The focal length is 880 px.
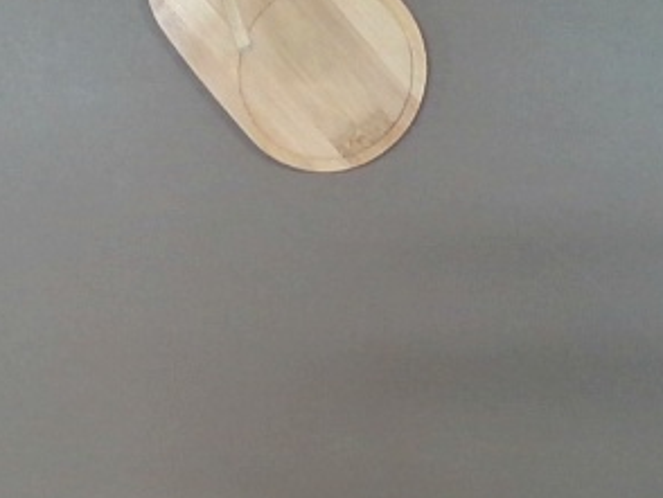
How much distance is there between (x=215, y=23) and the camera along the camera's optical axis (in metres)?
0.597

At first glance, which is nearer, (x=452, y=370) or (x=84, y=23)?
(x=84, y=23)

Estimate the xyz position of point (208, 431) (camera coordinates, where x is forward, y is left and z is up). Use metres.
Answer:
(0.645, 0.093, -0.137)

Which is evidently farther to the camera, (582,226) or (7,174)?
(582,226)

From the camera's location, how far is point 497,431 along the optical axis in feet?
2.179

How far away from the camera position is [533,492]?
26.51 inches

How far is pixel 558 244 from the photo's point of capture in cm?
64.8

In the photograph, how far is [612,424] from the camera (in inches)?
26.42

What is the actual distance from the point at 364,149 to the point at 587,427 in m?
0.269

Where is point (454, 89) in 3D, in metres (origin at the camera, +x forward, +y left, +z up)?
(0.626, -0.084, 0.111)

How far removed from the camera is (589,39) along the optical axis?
0.629 m

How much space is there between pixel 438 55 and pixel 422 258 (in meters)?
0.143

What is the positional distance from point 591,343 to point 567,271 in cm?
5.8

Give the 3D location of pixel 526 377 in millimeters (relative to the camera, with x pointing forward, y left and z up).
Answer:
(660, -143, -96)

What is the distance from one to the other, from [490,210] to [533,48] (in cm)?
11.6

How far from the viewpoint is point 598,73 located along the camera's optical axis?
63.3cm

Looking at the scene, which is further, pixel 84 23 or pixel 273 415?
pixel 273 415

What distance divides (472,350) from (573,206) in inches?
4.97

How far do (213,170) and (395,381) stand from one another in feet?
0.674

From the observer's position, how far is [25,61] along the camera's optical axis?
1.957 feet

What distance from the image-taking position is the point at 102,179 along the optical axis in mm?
612
